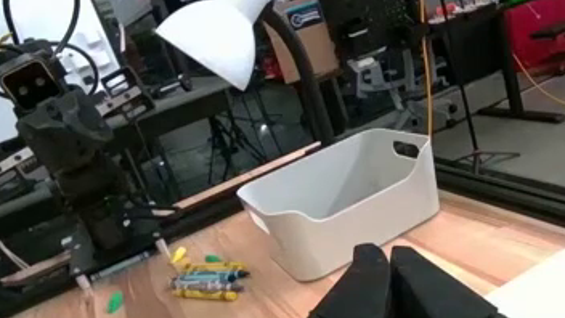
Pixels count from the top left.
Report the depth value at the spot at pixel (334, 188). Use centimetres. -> around 63.7 cm
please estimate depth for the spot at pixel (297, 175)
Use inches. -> around 24.3 in
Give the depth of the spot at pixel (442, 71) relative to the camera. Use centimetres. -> around 312.2 cm
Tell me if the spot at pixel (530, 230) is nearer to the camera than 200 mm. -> no
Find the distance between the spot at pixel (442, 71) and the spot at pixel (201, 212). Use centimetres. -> around 265.3 cm
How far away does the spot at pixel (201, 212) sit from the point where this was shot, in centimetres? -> around 78.8 cm
